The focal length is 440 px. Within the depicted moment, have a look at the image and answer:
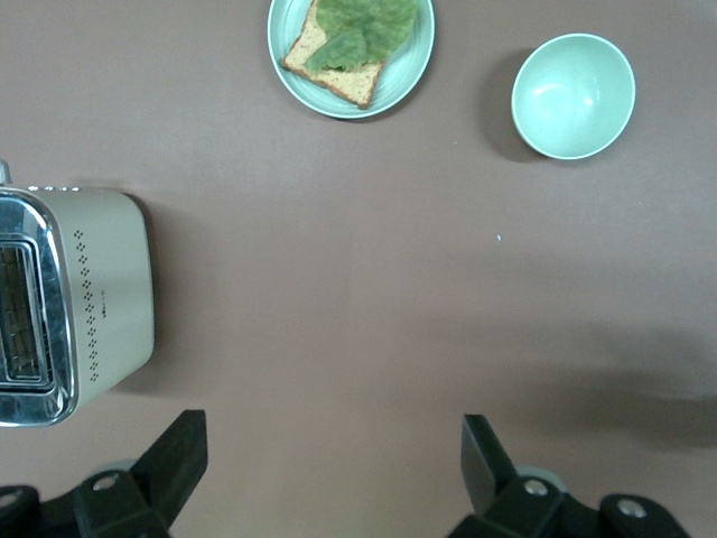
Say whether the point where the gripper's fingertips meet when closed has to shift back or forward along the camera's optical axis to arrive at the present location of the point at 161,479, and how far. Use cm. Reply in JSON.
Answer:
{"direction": "back", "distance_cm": 4.6}

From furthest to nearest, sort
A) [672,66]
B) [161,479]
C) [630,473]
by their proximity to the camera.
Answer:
[630,473] > [672,66] > [161,479]

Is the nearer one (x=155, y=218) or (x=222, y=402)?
(x=155, y=218)

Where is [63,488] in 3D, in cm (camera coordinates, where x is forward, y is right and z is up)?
(66.9, -46.4, -33.3)

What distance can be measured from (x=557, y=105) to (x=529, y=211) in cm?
13.0

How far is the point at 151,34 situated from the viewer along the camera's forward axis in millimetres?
547

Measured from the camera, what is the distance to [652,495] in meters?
0.616

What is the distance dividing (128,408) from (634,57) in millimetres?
828

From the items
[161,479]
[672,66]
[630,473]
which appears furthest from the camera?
[630,473]

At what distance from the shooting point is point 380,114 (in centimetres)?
54.8

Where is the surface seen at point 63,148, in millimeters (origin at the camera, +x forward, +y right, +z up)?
(578, -401, 168)

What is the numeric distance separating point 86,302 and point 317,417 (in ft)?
1.095

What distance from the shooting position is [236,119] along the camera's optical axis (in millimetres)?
559

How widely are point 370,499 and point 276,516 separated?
0.148m

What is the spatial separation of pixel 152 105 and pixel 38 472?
22.93 inches

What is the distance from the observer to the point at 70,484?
66.7cm

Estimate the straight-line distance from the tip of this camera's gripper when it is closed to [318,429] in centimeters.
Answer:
49.4

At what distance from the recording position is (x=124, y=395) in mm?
636

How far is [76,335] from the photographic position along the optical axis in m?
0.448

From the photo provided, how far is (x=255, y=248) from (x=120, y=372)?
8.96 inches

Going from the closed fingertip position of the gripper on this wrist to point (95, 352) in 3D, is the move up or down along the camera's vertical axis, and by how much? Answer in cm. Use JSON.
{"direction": "down", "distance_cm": 2.5}

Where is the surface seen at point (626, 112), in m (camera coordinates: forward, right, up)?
(0.487, 0.300, 0.182)

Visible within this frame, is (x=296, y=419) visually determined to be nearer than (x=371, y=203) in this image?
No

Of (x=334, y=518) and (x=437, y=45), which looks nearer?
(x=437, y=45)

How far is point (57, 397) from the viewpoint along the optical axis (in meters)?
0.454

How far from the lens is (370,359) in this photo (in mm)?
605

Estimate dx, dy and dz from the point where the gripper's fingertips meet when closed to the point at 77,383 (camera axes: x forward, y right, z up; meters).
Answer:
(0.291, -0.290, -0.054)
